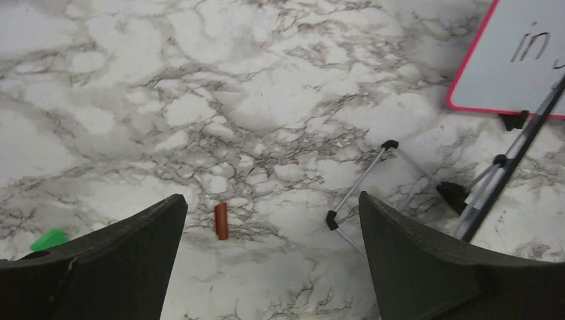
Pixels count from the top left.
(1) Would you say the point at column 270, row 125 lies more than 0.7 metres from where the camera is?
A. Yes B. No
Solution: B. No
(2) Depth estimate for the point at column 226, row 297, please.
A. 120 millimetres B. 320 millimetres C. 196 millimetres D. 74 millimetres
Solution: B. 320 millimetres
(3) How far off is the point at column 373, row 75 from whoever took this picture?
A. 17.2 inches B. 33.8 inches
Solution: A. 17.2 inches
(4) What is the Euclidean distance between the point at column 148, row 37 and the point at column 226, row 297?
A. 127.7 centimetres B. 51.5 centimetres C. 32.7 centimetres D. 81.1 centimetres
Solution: C. 32.7 centimetres
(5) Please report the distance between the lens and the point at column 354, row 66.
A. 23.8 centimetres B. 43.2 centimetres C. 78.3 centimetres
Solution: B. 43.2 centimetres
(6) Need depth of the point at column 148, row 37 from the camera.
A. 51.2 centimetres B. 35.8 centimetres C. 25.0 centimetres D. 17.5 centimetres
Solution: B. 35.8 centimetres
